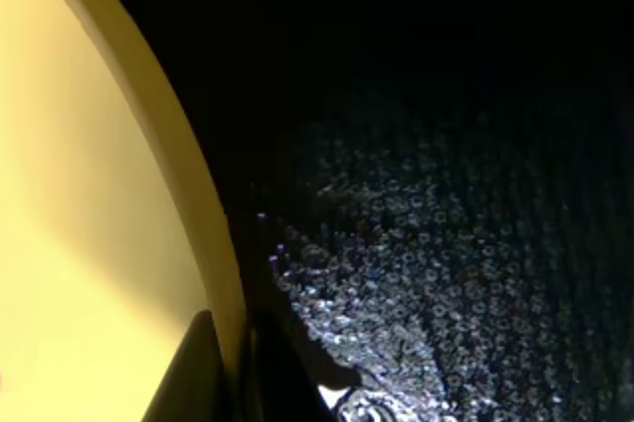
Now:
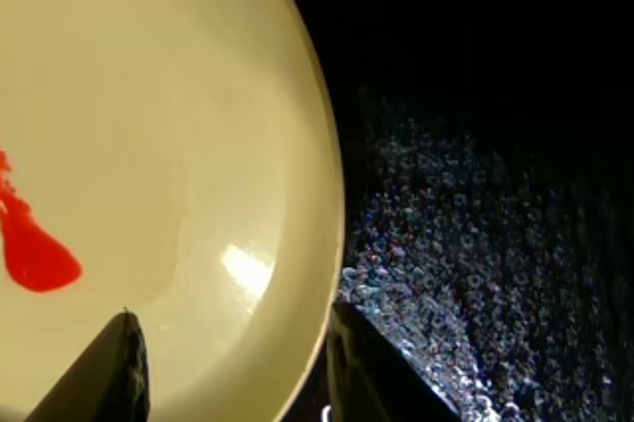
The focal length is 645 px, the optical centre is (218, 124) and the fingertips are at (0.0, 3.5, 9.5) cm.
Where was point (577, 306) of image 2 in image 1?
[528, 331]
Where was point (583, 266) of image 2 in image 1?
[531, 296]
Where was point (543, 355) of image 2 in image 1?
[501, 377]
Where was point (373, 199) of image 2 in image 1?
[348, 238]
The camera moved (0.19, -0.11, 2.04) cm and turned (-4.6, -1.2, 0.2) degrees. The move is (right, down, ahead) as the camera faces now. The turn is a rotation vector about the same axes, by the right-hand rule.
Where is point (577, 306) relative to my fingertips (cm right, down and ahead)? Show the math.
Same point in image 1: (528, 331)
Lens distortion: small
With the camera's turn undone = (528, 331) rotated by (4.6, 1.2, -0.2) degrees = (538, 276)
Shift in x = 538 - 577 = -39 px
Pixels from centre = 538 - 218 = 320 px
Depth = (focal length * move right - pixels from centre * move ahead) / shift = (645 * 0.19 - 320 * 2.04) / (-39) = (122.55 - 652.8) / (-39) = -530.25 / (-39) = 13.6 cm
Right of the camera = (x - centre x) * depth / focal length = (577 - 218) * 13.6 / 645 = 7.6 cm
Down from the camera = (y - centre y) * depth / focal length = (306 - 124) * 13.6 / 645 = 3.8 cm
Offset = (right, down, depth) - fingertips = (7.6, 3.8, 13.6) - (0.0, 3.5, 9.5) = (7.6, 0.3, 4.1) cm
Is that point where the fingertips would close? no
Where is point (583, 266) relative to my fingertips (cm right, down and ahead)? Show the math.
Same point in image 1: (531, 296)
Lens distortion: small
With the camera's turn undone = (531, 296) rotated by (4.6, 1.2, -0.2) degrees = (543, 242)
Shift in x = 543 - 583 = -40 px
Pixels from centre = 543 - 218 = 325 px
Depth = (focal length * move right - pixels from centre * move ahead) / shift = (645 * 0.19 - 325 * 2.04) / (-40) = (122.55 - 663) / (-40) = -540.45 / (-40) = 13.5 cm
Right of the camera = (x - centre x) * depth / focal length = (583 - 218) * 13.5 / 645 = 7.6 cm
Down from the camera = (y - centre y) * depth / focal length = (266 - 124) * 13.5 / 645 = 3.0 cm
Offset = (right, down, depth) - fingertips = (7.6, 3.0, 13.5) - (0.0, 3.5, 9.5) = (7.6, -0.5, 4.0) cm
Is that point where the fingertips would close? no
